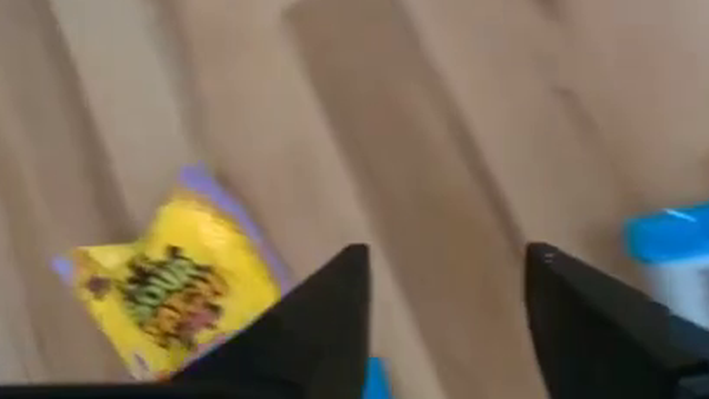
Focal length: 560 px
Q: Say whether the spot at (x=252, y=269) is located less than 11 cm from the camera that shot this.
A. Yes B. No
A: B. No
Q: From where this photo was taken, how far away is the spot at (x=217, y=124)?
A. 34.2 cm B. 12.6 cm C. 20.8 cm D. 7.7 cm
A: C. 20.8 cm
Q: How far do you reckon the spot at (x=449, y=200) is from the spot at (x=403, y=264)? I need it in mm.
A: 27 mm
